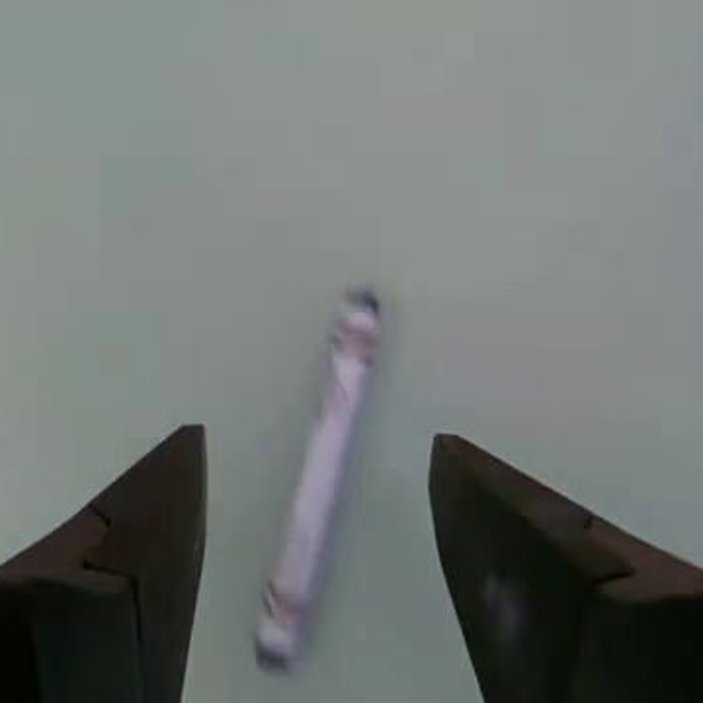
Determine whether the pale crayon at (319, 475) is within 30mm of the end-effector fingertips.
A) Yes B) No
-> B) No
